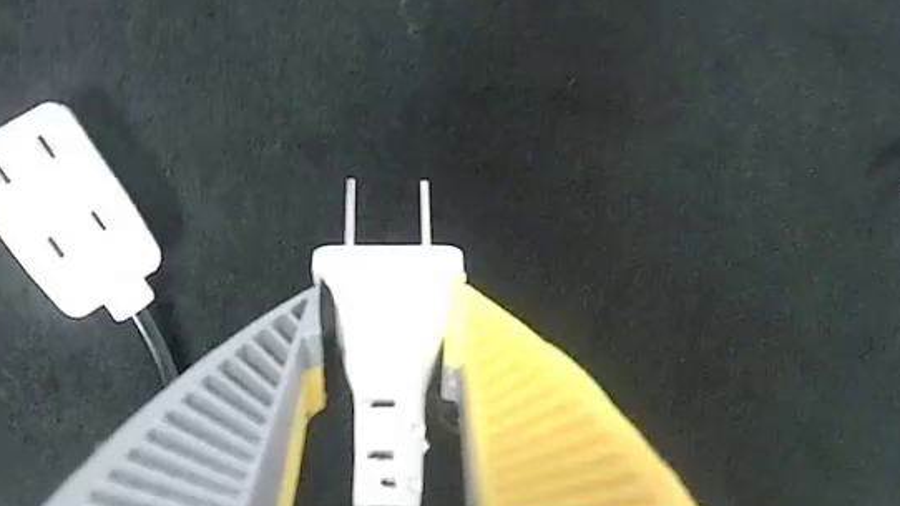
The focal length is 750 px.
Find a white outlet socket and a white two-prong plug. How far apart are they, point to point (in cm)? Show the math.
White outlet socket: at (55, 229), depth ≈ 19.2 cm
White two-prong plug: at (386, 272), depth ≈ 12.8 cm
Offset across the image ≈ 8.4 cm
Depth offset = 19.2 − 12.8 = 6.4 cm
Distance = √(offset across the image² + depth offset²) = √(8.4² + 6.4²) = 10.6 cm
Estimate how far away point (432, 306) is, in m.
0.126
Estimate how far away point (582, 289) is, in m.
0.257
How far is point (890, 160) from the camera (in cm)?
29.5
